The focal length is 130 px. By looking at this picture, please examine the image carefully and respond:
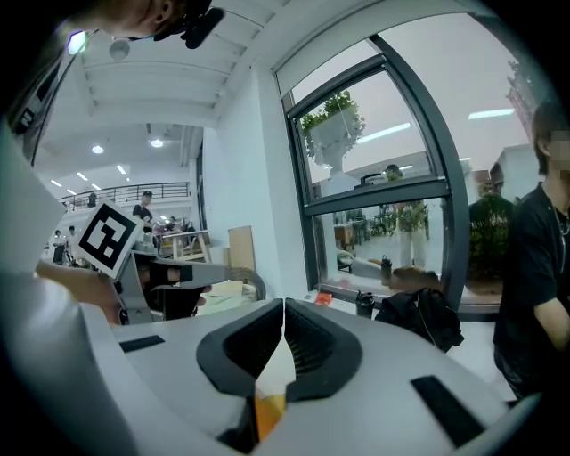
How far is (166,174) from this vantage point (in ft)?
15.290

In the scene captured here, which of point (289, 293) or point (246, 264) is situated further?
point (246, 264)

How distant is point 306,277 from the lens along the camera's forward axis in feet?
3.353

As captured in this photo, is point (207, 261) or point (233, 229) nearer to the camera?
point (233, 229)

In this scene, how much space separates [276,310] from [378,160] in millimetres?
879

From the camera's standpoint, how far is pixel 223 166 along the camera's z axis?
1527 millimetres

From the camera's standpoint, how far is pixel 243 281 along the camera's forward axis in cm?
101.3

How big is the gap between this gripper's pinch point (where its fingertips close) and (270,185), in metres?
0.821

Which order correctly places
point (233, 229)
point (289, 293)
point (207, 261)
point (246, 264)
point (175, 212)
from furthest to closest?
point (175, 212) > point (207, 261) > point (233, 229) > point (246, 264) > point (289, 293)

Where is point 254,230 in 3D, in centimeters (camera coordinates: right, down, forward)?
(-24.5, -1.7, 106.3)

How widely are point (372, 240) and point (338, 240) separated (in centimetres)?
25.7

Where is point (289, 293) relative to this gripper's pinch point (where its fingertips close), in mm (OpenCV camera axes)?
(37, 377, 792)

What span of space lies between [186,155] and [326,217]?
6.909m

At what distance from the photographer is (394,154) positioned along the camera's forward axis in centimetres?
53.8

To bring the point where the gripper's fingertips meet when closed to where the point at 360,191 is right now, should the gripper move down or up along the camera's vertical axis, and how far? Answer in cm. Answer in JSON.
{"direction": "up", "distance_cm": 28.3}

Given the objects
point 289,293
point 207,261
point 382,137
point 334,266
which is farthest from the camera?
point 207,261

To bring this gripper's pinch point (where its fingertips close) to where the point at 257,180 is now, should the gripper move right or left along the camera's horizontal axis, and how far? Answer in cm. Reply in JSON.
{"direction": "left", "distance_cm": 18.8}

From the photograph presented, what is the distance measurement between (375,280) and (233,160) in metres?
1.637

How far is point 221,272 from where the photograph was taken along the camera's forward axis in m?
0.177

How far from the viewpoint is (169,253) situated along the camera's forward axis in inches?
94.66

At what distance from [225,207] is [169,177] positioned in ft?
19.620

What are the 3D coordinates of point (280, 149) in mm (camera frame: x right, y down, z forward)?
(-28, -624, 912)

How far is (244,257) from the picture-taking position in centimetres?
126.2

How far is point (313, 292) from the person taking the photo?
998 millimetres

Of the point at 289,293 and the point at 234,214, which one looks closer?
the point at 289,293

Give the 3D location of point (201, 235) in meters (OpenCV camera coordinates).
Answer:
(-1.112, 0.042, 1.635)

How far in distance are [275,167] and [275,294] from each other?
90.7 cm
